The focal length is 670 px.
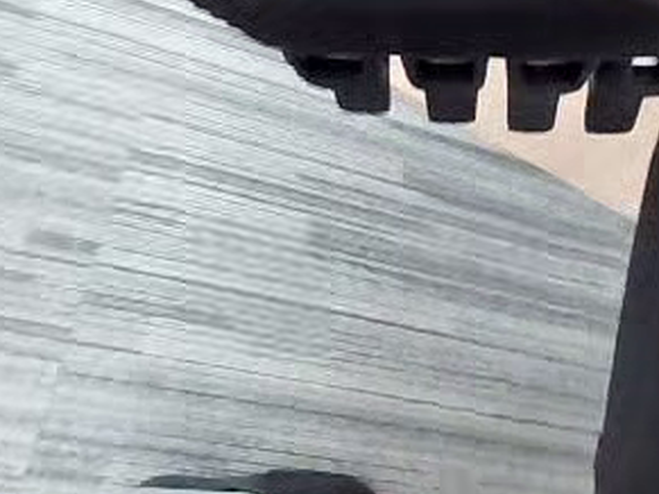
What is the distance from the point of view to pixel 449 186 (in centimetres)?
65.5

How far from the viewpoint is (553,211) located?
66.6 cm

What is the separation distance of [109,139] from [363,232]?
0.22 meters

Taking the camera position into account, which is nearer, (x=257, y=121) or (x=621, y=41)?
(x=621, y=41)

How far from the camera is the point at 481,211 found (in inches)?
25.76

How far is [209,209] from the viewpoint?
0.63m

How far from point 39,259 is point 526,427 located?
0.44m

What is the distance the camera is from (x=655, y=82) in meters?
0.09

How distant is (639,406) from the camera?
0.06m

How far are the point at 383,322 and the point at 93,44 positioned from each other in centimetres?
34.1

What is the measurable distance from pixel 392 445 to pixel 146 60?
398 mm

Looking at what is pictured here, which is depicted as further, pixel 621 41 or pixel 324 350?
pixel 324 350

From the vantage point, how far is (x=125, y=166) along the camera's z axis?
2.041 feet

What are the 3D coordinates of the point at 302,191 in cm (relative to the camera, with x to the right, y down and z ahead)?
(-2.3, -5.0, 63.5)

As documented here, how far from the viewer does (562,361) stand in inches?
25.23

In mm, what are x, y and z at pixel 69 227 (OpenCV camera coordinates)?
(-201, -17, 612)

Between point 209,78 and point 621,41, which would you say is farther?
point 209,78

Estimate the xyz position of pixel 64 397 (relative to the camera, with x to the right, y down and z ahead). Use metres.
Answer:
(-0.195, 0.114, 0.593)

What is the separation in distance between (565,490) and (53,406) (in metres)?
0.44

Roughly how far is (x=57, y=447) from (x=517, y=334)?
1.267 ft

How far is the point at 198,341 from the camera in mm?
610
